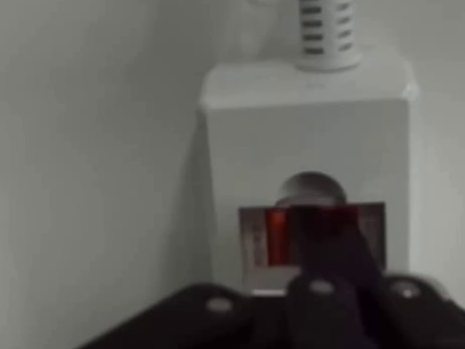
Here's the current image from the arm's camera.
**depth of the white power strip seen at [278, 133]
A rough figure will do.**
About 0.16 m.

